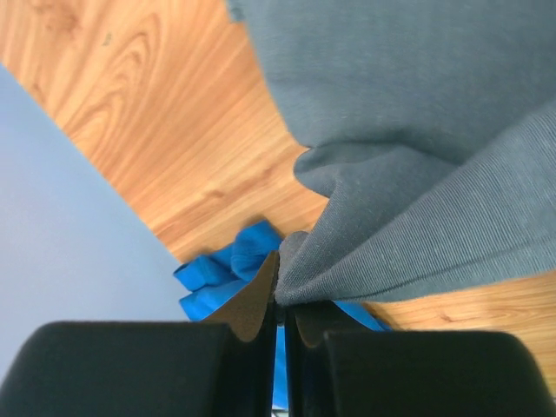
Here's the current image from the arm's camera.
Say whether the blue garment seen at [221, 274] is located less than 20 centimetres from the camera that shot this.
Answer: no
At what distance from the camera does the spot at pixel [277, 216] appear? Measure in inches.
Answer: It's roughly 10.3 inches from the lens.
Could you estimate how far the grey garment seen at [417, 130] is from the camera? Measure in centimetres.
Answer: Depth: 17.3 centimetres.
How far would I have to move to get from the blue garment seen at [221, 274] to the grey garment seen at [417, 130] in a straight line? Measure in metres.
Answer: Around 0.203 metres, point to point.
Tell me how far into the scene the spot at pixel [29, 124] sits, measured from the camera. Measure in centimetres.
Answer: It's about 35.2 centimetres away.
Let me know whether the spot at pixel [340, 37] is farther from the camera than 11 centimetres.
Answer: yes
